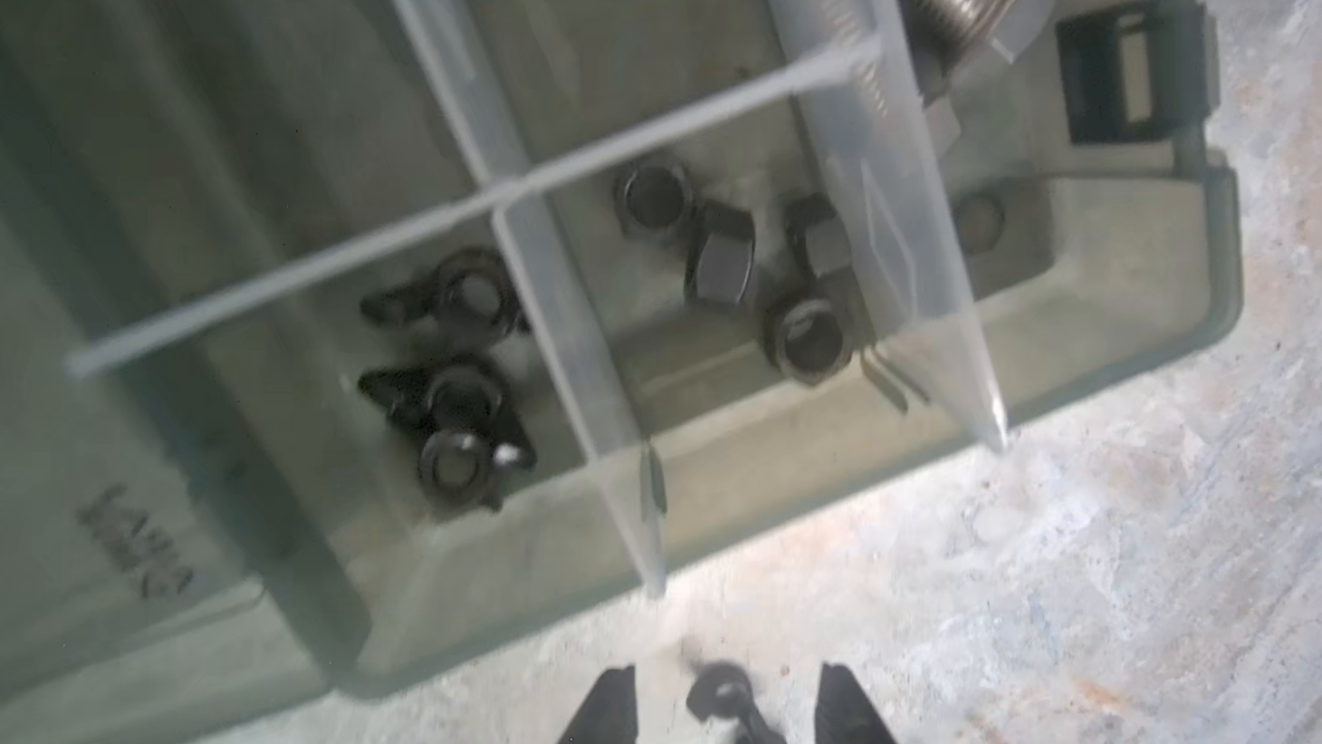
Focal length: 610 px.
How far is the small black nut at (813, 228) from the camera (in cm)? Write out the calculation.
Real size ≈ 1.9 cm
Edge pixels: (802, 197), (830, 274)
Apparent size = √((830 - 802)² + (274 - 197)²) = 82 px
Depth = focal length · real size / apparent size = 610 · 1.9 / 82 = 14.1 cm
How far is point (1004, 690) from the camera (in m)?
0.215
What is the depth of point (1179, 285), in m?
0.132
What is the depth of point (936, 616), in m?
0.201
